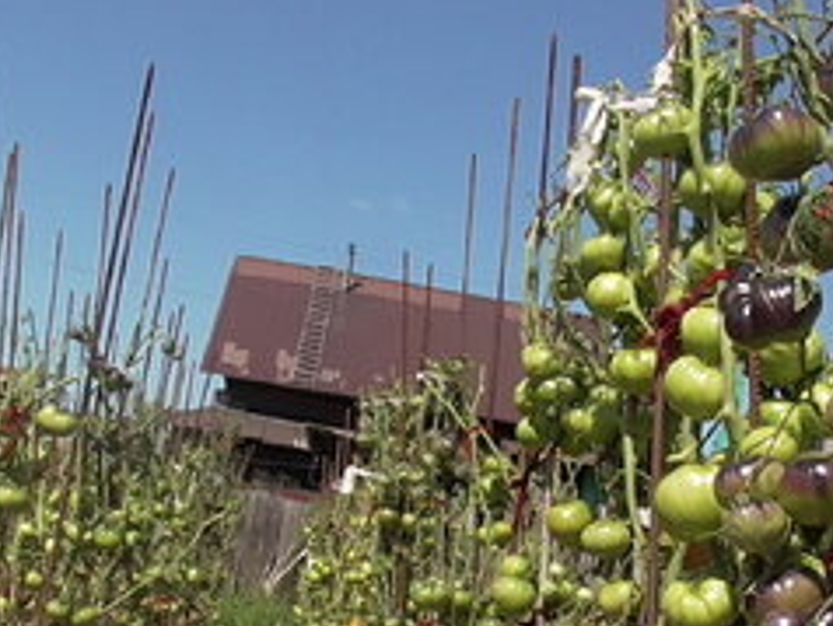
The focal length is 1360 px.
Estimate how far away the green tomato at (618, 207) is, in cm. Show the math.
Opposite edges: (585, 205), (645, 205)
Real span ≈ 9.9 cm
Apparent span = 645 - 585 = 60 px
Depth = focal length * real span / apparent span = 1360 * 9.9 / 60 = 224.4 cm
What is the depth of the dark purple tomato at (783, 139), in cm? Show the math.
Opposite edges: (727, 146), (828, 146)
Real span ≈ 10.0 cm
Apparent span = 828 - 727 = 101 px
Depth = focal length * real span / apparent span = 1360 * 10.0 / 101 = 134.7 cm
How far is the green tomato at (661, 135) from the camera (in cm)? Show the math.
Opposite edges: (630, 131), (692, 131)
Real span ≈ 8.9 cm
Apparent span = 692 - 630 = 62 px
Depth = focal length * real span / apparent span = 1360 * 8.9 / 62 = 195.2 cm
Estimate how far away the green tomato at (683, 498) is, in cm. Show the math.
Opposite edges: (689, 463), (689, 542)
Real span ≈ 9.6 cm
Apparent span = 542 - 463 = 79 px
Depth = focal length * real span / apparent span = 1360 * 9.6 / 79 = 165.3 cm
